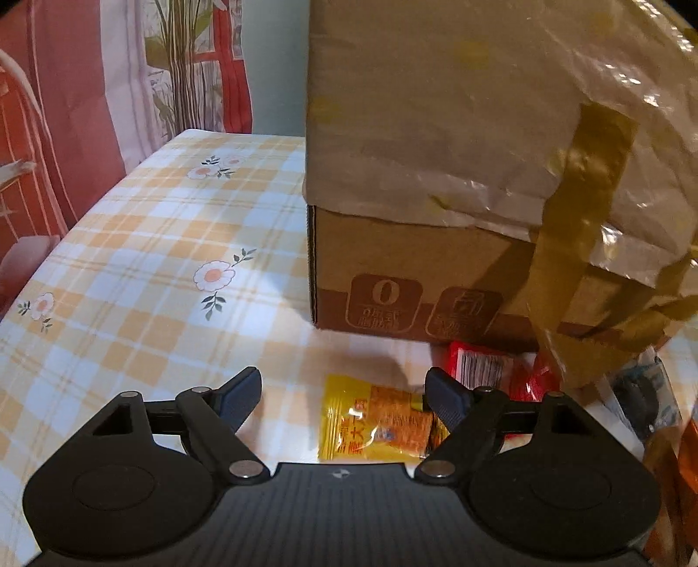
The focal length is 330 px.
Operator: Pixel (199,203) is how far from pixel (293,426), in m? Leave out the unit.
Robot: 0.228
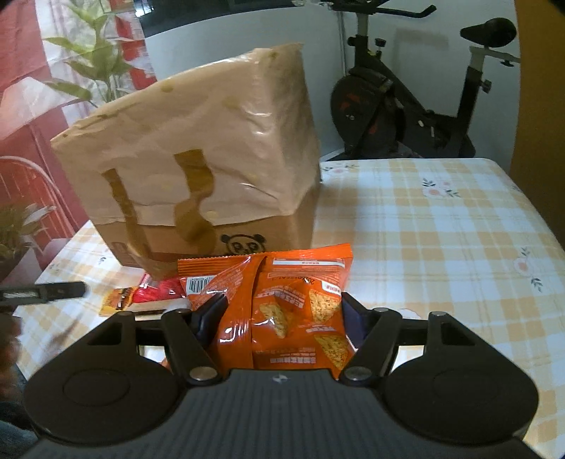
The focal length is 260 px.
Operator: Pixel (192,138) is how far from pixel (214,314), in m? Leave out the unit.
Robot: 0.138
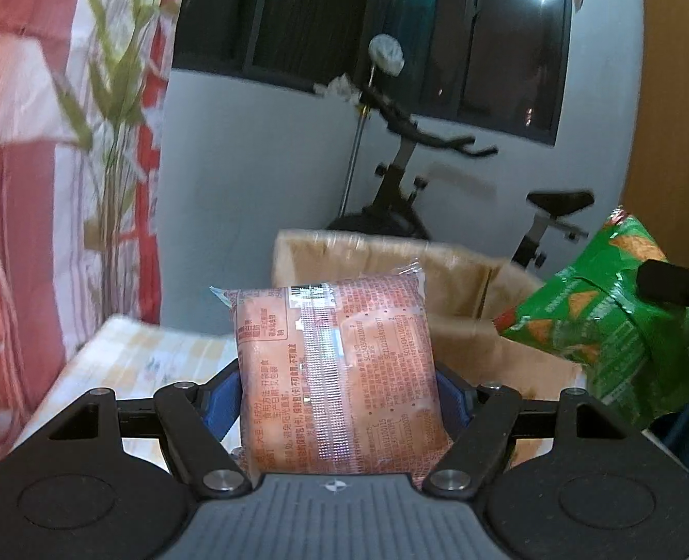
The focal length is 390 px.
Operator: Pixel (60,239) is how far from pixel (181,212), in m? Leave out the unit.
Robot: 0.725
